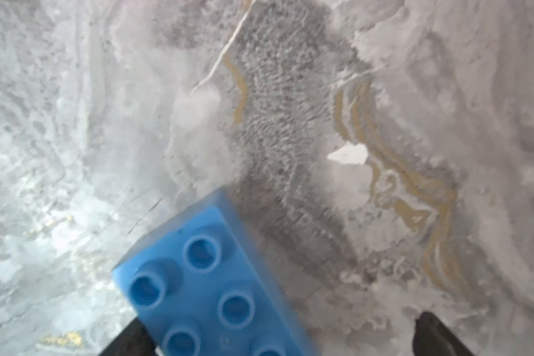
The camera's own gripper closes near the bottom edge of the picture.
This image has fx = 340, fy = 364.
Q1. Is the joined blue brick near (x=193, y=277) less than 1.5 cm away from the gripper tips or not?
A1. Nope.

